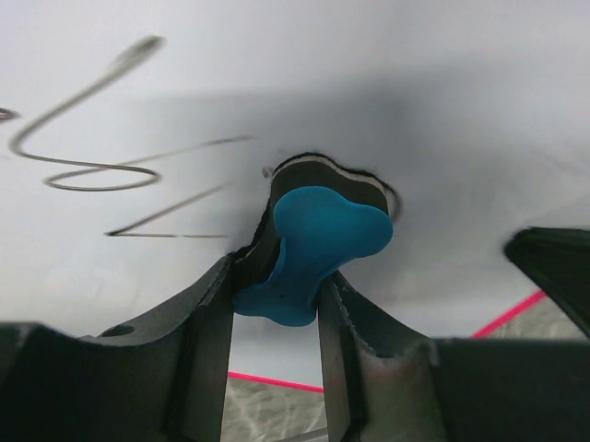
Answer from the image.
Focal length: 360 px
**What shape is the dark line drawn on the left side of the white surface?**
It is a zigzag with some rounded turns.

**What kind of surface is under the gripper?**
A white surface with dark marker lines

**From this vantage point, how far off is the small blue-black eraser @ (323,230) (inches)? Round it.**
4

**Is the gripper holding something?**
Yes, an object is held between its black fingers.

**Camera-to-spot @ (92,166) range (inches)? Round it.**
4

